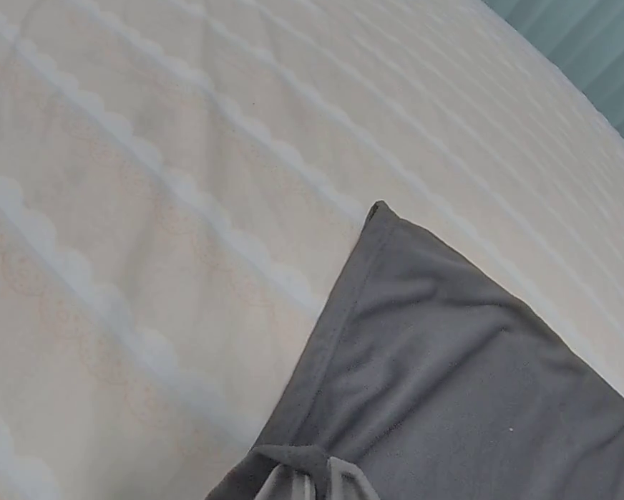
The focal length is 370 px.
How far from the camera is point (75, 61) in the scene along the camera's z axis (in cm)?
22.5

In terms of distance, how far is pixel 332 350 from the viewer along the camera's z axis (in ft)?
0.633

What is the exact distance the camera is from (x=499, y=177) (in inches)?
14.85

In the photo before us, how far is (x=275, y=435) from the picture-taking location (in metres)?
0.159

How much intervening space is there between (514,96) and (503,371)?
524 millimetres

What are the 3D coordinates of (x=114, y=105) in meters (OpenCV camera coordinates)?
(-0.129, -0.096, 0.218)

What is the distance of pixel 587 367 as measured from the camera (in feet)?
0.906

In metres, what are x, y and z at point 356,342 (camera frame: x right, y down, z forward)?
(0.025, 0.051, 0.201)

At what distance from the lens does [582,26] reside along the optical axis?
1.069m

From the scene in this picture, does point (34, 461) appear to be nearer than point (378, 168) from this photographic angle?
Yes

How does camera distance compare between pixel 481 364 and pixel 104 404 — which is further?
pixel 481 364

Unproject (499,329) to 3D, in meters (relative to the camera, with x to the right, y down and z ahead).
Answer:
(0.136, 0.056, 0.248)

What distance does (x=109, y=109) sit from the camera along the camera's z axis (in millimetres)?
216

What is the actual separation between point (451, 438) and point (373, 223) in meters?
0.144

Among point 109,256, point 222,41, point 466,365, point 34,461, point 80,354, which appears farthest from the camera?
point 222,41

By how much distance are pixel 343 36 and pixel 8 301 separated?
1.346 feet

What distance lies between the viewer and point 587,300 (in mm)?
344

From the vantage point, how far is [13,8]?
22.7 cm

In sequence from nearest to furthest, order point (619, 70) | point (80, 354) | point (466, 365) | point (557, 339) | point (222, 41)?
point (80, 354)
point (466, 365)
point (557, 339)
point (222, 41)
point (619, 70)

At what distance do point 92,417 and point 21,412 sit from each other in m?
0.031

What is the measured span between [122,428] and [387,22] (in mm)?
560

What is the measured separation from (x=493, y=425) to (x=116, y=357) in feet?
0.736

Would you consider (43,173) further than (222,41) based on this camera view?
No
